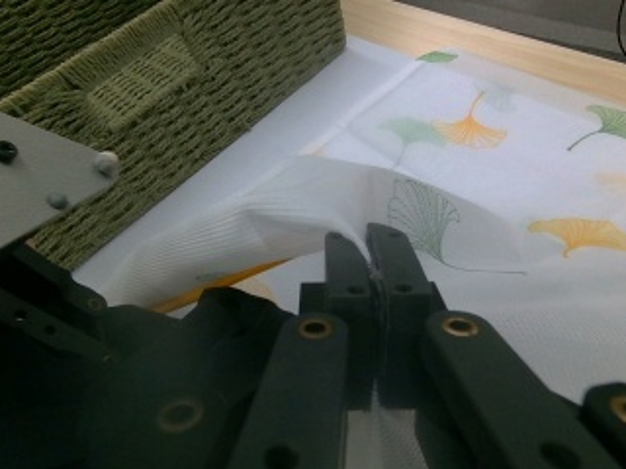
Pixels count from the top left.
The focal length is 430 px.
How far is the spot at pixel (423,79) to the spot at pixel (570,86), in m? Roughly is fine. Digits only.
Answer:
0.11
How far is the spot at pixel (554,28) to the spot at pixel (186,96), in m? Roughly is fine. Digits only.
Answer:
1.50
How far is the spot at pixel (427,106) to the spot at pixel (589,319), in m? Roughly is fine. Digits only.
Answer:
0.20
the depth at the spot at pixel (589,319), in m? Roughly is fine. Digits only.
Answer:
0.23
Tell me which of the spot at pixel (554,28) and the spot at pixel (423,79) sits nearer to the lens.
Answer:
spot at pixel (423,79)
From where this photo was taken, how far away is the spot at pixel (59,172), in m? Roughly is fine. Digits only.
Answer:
0.10
